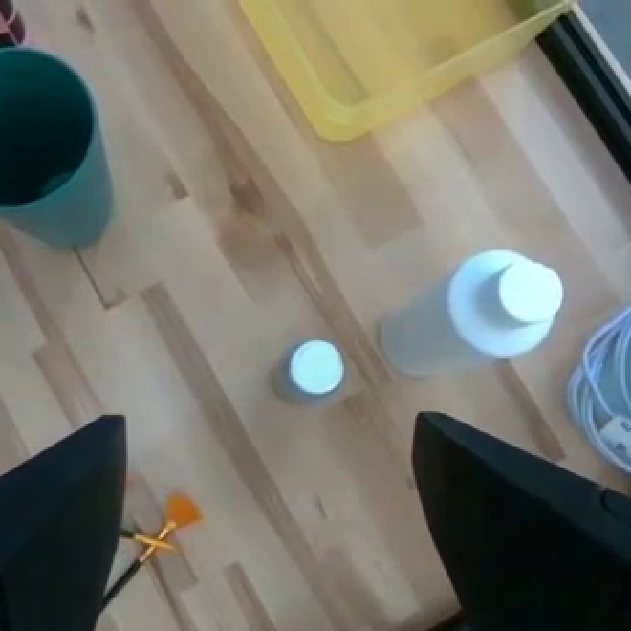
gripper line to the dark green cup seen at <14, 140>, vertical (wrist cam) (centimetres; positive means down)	-4
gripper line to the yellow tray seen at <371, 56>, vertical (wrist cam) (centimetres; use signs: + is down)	-9
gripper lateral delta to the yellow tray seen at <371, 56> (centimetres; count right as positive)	+9
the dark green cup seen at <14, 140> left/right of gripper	left
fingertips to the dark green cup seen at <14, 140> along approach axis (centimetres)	30
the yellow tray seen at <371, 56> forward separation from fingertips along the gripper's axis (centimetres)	39
